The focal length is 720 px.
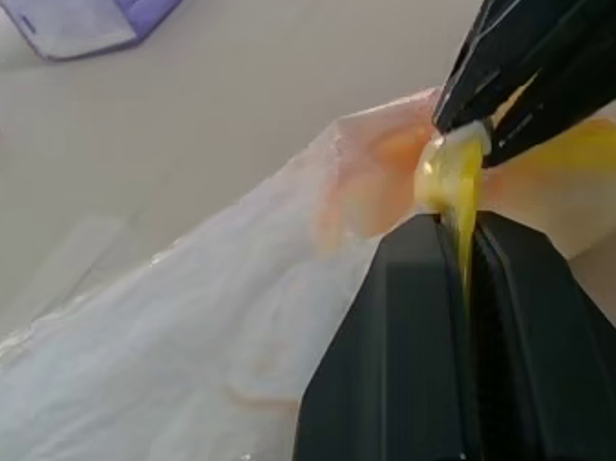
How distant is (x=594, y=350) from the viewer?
0.218 feet

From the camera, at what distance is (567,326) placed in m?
0.069

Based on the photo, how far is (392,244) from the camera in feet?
0.276

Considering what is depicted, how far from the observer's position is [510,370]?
0.218ft

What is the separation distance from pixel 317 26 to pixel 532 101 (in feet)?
0.876

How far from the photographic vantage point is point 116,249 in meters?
0.298

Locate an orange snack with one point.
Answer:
[362,171]

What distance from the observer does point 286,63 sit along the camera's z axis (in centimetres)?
36.3

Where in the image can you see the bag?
(148,374)

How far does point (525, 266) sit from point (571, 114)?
7.2 cm

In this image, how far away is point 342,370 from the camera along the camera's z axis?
0.230 feet

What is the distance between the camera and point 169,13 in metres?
0.473

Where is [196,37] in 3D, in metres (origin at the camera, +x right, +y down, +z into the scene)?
(-0.066, -0.116, 0.433)

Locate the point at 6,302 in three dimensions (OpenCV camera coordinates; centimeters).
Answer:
(-11.8, 2.8, 30.1)
